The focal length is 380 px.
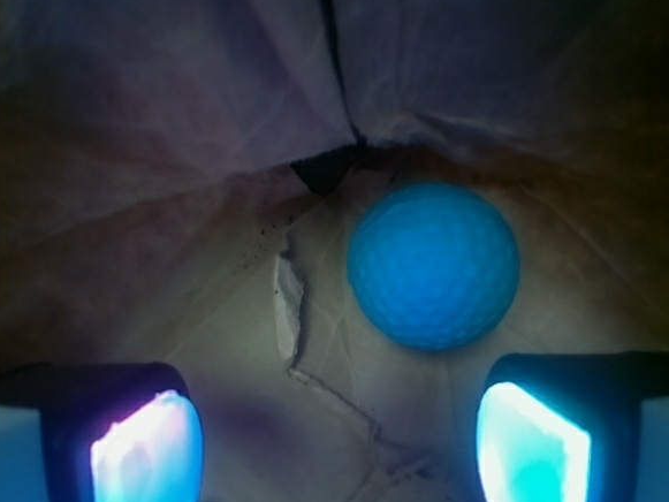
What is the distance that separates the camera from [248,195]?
119 millimetres

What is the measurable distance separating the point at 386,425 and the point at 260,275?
5.5cm

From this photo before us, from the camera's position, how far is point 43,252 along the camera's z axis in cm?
8.7

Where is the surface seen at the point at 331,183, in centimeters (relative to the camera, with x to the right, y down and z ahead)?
(-0.1, -2.1, 12.0)

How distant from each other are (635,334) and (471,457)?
0.057 metres

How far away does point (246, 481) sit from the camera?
0.095 metres

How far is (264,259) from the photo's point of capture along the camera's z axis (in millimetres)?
117

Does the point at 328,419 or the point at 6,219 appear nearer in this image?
the point at 6,219

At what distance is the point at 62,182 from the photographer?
0.066m

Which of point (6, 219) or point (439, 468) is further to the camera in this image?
point (439, 468)

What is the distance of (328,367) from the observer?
104 millimetres

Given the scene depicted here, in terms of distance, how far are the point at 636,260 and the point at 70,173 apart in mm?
132

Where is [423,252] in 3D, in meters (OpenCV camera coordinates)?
(0.018, 0.000, 0.079)

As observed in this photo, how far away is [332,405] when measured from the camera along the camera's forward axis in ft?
0.334

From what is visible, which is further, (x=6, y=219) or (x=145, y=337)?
(x=145, y=337)

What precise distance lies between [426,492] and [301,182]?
9.5 centimetres

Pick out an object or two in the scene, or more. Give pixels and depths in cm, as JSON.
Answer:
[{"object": "blue ball", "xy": [435, 265], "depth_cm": 7.9}]

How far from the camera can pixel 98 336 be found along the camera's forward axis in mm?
105
